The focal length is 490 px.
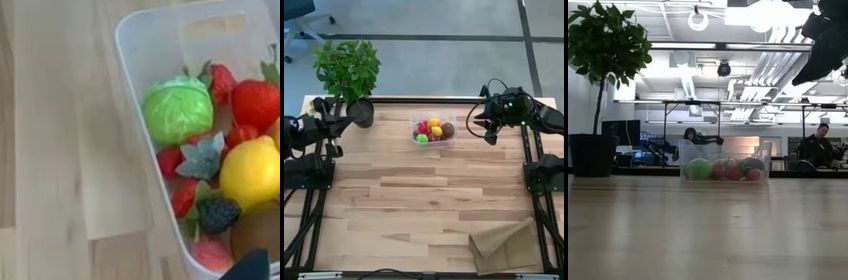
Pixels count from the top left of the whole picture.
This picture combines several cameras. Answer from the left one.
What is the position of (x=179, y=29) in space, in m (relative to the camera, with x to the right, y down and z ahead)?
(0.033, -0.085, 0.395)

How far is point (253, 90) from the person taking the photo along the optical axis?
0.352 metres

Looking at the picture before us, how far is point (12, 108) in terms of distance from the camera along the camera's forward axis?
1.328 feet

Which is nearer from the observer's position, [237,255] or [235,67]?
[237,255]

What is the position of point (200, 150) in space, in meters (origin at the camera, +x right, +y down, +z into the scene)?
(0.042, 0.007, 0.333)

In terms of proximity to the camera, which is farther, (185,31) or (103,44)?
(103,44)

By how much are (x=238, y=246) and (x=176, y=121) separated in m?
0.097

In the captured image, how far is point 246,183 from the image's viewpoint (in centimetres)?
30.7

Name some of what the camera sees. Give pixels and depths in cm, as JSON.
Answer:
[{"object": "blackberry", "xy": [218, 215], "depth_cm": 30.3}, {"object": "strawberry", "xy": [256, 103], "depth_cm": 34.7}]

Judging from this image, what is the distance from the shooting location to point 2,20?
1.516 feet

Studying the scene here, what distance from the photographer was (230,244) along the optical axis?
30.3 centimetres

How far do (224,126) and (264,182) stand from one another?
75 millimetres

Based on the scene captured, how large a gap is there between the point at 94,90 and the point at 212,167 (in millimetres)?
128

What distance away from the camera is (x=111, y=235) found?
1.097 ft

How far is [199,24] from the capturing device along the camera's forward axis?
39.7cm

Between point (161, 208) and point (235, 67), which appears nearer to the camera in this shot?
point (161, 208)

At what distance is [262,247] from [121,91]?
184 mm

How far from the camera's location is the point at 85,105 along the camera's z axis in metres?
0.402
